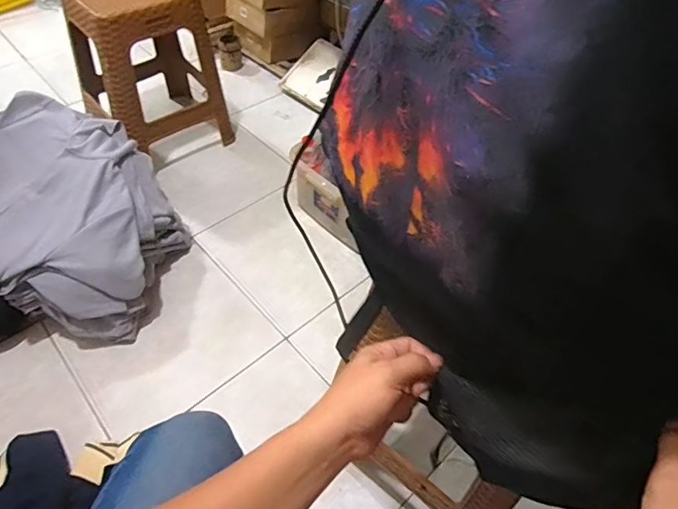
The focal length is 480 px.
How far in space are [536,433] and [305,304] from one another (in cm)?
76.7

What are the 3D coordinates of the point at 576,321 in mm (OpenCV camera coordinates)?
(183, 51, 388)

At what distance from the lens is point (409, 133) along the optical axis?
12.83 inches

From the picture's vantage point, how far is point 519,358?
413 mm

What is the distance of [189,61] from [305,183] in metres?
0.727

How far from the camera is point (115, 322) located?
1018mm

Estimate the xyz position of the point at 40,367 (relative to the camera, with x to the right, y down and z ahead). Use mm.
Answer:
(-638, 240, 1006)

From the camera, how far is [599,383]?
37.3cm

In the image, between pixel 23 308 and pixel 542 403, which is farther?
pixel 23 308

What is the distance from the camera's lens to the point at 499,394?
41.9cm

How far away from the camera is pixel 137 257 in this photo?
3.271ft

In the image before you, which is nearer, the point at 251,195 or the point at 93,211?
the point at 93,211

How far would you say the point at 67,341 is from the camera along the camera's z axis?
41.53 inches

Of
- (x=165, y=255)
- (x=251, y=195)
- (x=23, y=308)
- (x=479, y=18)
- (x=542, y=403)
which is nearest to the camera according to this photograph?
(x=479, y=18)

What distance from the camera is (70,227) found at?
1018mm

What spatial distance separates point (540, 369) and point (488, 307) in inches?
2.49

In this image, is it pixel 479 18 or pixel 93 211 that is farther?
pixel 93 211

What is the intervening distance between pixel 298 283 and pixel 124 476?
0.626m

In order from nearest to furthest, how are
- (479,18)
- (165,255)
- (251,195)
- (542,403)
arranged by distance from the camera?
1. (479,18)
2. (542,403)
3. (165,255)
4. (251,195)

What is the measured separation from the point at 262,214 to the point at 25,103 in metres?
0.686

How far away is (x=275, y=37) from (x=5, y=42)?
1.198 metres

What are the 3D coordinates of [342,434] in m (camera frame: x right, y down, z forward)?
(0.002, 0.151, 0.414)

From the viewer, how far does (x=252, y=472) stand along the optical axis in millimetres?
404
